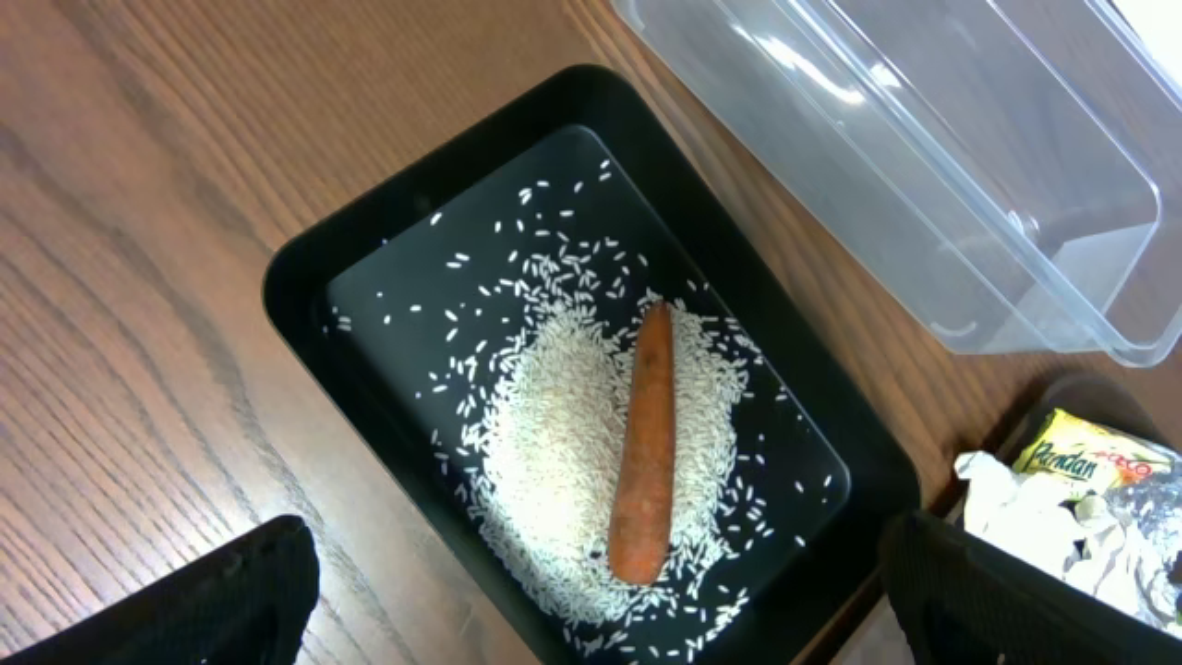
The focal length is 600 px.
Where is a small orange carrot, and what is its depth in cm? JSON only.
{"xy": [641, 444], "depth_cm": 27.2}
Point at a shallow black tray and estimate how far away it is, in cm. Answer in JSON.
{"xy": [305, 278], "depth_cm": 25.7}
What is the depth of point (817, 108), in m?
0.27
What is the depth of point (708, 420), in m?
0.30
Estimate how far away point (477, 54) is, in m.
0.30
